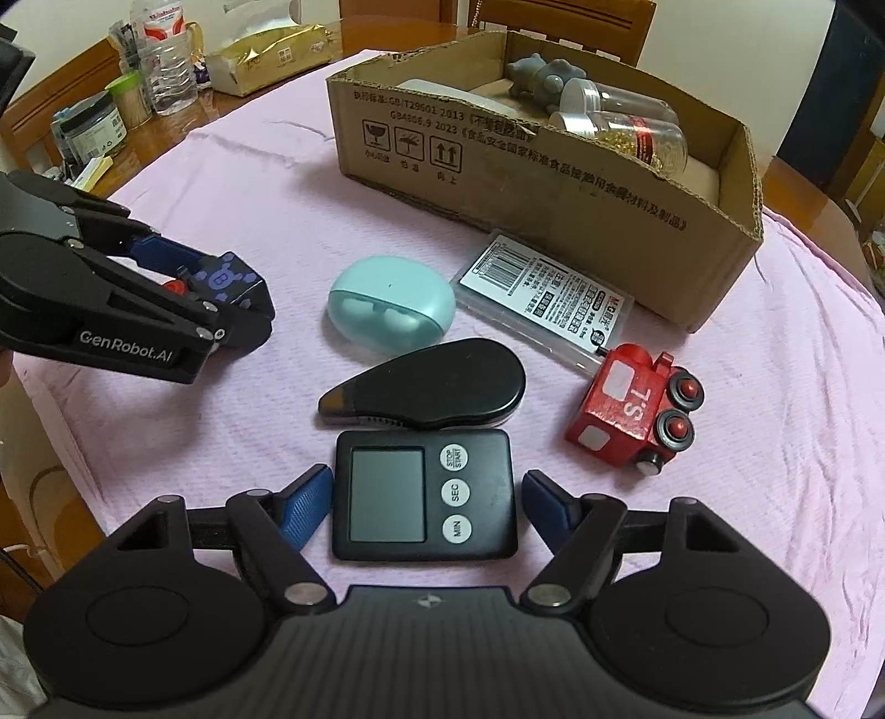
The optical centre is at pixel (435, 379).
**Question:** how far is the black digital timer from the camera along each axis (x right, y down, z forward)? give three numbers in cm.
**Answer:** (-0.2, 4.2, 14.8)

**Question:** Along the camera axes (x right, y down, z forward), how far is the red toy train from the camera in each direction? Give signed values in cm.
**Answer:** (8.0, 1.3, 14.5)

